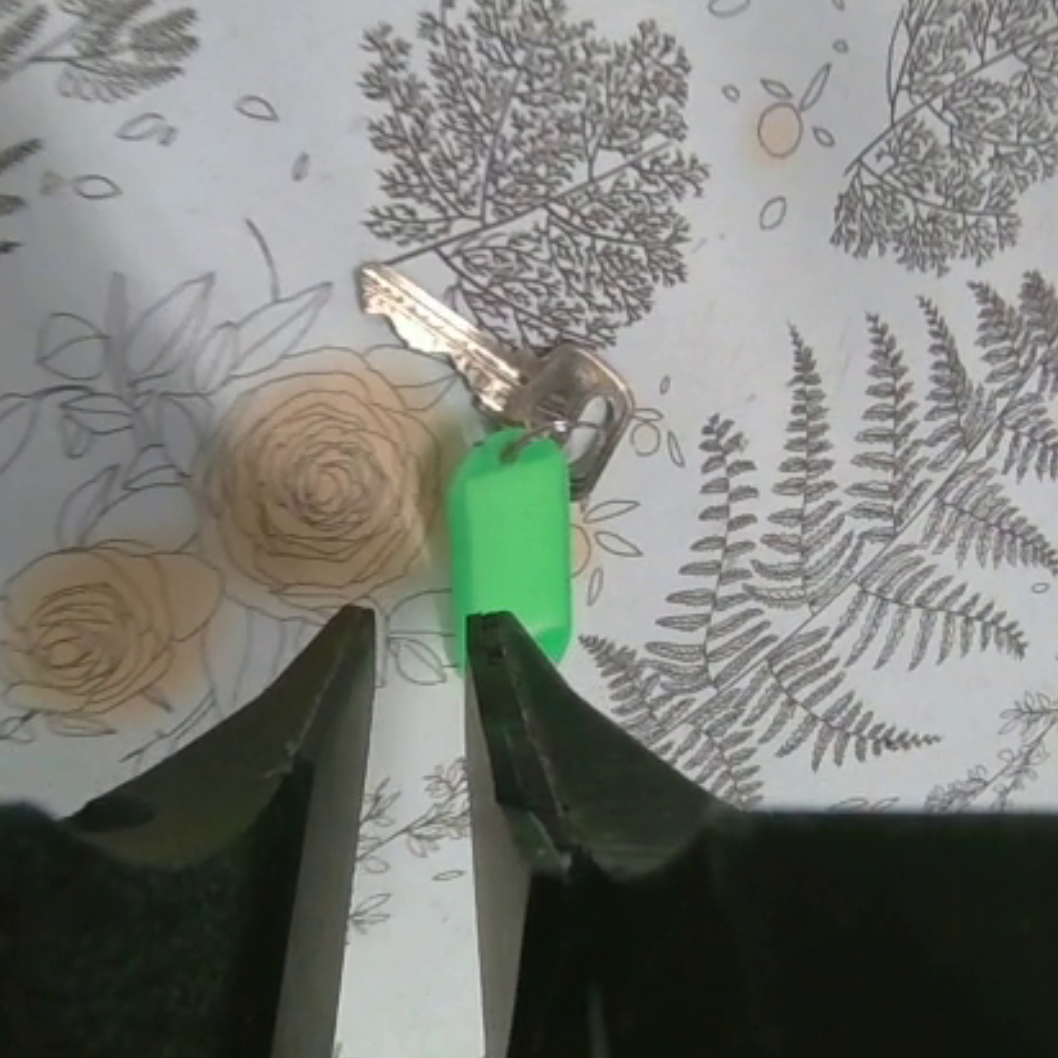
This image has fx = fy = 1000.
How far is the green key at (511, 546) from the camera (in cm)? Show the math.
Actual size ≈ 1.9 cm
Endpoints: (453, 549), (569, 545)
Size in pixels = √((569 - 453)² + (549 - 545)²) = 116 px
Depth = focal length × actual size / size in pixels = 1000 × 1.9 / 116 = 16.4 cm
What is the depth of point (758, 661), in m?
0.20
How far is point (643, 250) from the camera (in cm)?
16.6
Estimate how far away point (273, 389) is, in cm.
14.9
